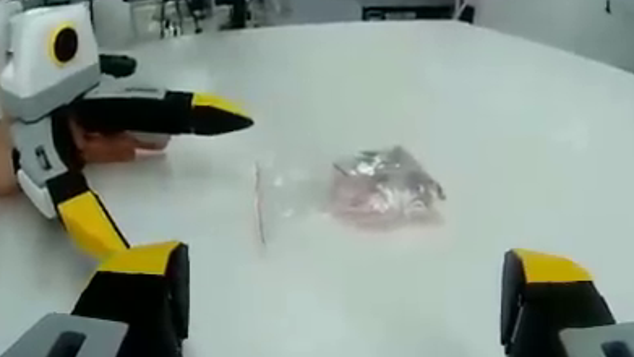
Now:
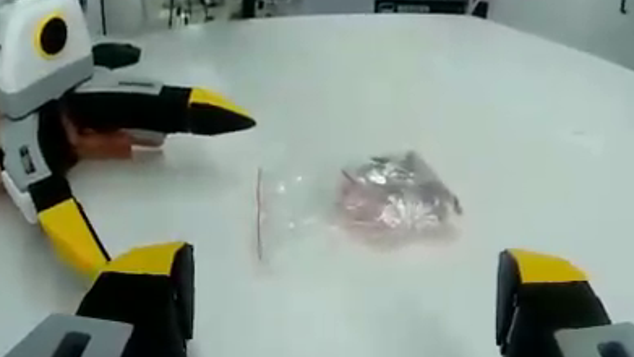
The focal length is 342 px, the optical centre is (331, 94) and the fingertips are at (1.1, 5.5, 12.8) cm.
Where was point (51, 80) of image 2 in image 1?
[63, 85]
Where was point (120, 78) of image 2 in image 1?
[126, 85]
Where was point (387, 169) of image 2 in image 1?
[376, 161]
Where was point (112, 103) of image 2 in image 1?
[119, 107]
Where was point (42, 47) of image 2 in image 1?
[55, 55]
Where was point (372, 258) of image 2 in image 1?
[365, 246]
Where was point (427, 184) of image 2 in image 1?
[412, 173]
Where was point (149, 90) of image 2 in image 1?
[154, 94]
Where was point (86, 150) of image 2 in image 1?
[91, 153]
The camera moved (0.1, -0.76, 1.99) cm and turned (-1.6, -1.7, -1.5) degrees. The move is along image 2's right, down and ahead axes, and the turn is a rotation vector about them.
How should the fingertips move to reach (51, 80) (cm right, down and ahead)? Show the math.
In image 1: (63, 85)
Lens distortion: too large to triangulate
Estimated depth ≈ 15.4 cm
Right of the camera ≈ -16.8 cm
Down from the camera ≈ -0.8 cm
From the fingertips = (right, down, depth) − fingertips = (-16.8, -0.8, 15.4) − (1.1, 5.5, 12.8) = (-17.9, -6.3, 2.6) cm
Between the fingers? no
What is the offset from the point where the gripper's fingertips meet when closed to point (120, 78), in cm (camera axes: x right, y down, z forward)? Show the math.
In image 1: (126, 85)
Lens distortion: significant, but it mostly cancels in the depth
With the camera's turn undone = (126, 85) rotated by (1.6, 1.7, 1.5) degrees = (140, 71)
Disparity in x = 140 − 120 = 20 px
Pixels from centre = 140 − 331 = -191 px
Depth = (focal length × move right − pixels from centre × move ahead) ÷ disparity = (342 × 0.1 − (-191) × 1.99) ÷ 20 = (34.2 − (-380.09)) ÷ 20 = 414.29 ÷ 20 = 20.7 cm
Right of the camera ≈ -14.8 cm
Down from the camera ≈ -1.1 cm
From the fingertips = (right, down, depth) − fingertips = (-14.8, -1.1, 20.7) − (1.1, 5.5, 12.8) = (-15.9, -6.6, 7.9) cm
Between the fingers? no
